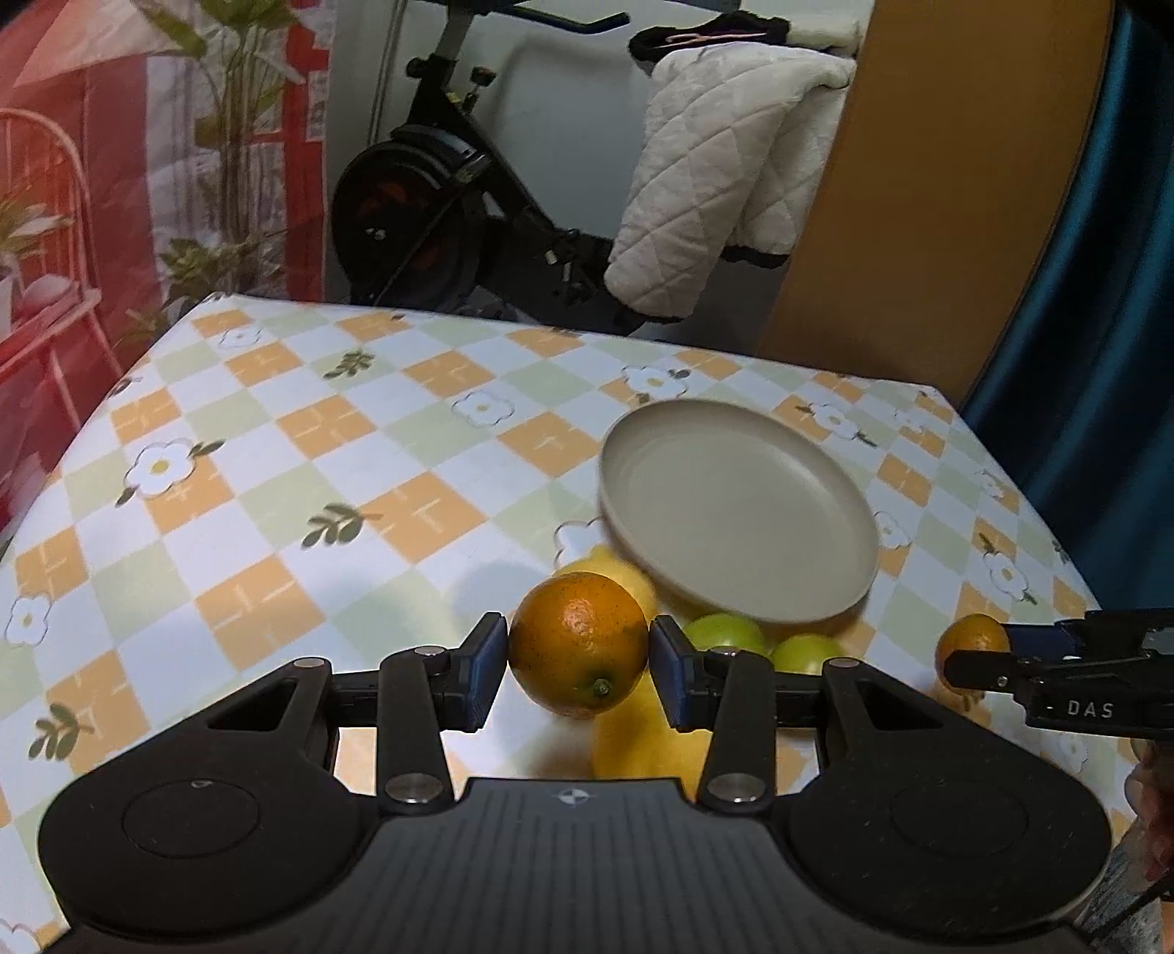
distance from the green fruit at pixel (723, 627) to the beige plate at pixel (715, 494) in metres? Leave out the unit. Answer: 0.137
Looking at this photo, is the beige plate or the white quilted blanket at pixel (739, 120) farther from where the picture was taken? Answer: white quilted blanket
What's the grasp width for the small orange at pixel (580, 630) in metres? Leave out the unit. Answer: 0.039
Estimate, in the real 3D scene, the distance from the white quilted blanket at pixel (739, 120) to the small orange at pixel (580, 630). In metres, please. Leave out the unit. Answer: 0.793
Report the depth value at the small orange at pixel (580, 630). In metres, please. Leave out the unit. Answer: 0.141
